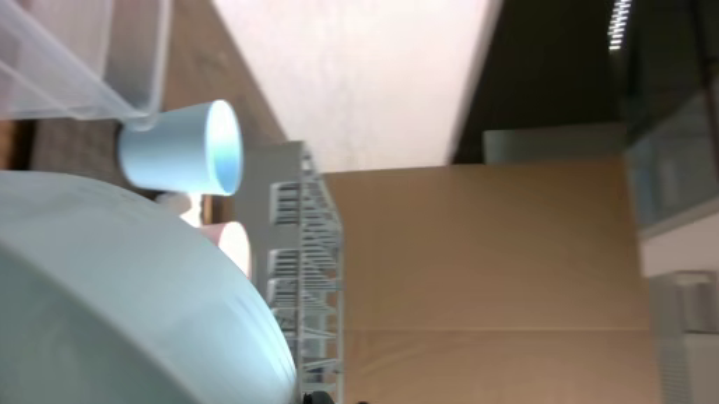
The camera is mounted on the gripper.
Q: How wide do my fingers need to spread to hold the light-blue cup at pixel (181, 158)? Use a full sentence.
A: To fit around the light-blue cup at pixel (181, 158), the fingers should spread 63 mm.
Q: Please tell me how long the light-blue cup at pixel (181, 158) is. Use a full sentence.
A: The overall length of the light-blue cup at pixel (181, 158) works out to 104 mm.
